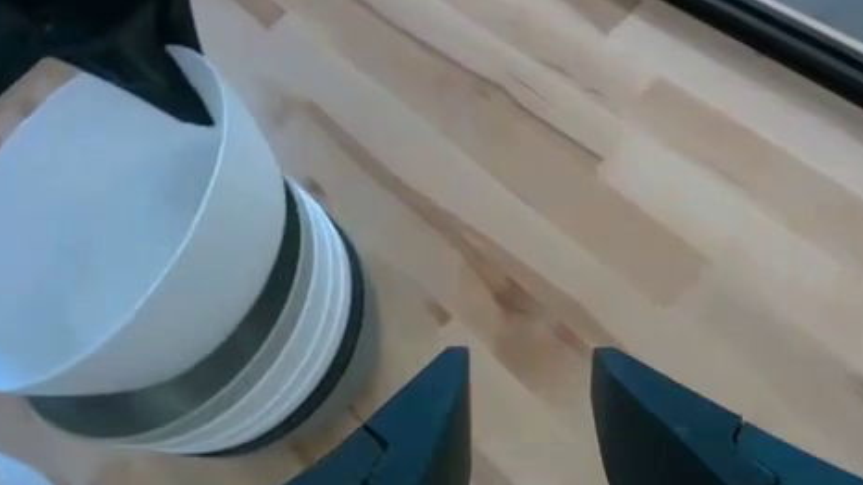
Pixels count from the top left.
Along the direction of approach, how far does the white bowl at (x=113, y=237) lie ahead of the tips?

It's 192mm.

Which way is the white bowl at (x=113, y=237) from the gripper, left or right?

It's left for the white bowl at (x=113, y=237).

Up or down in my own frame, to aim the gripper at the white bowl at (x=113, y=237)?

The gripper should go down.

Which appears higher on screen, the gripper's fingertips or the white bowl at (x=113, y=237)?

The white bowl at (x=113, y=237) is higher in the camera image.

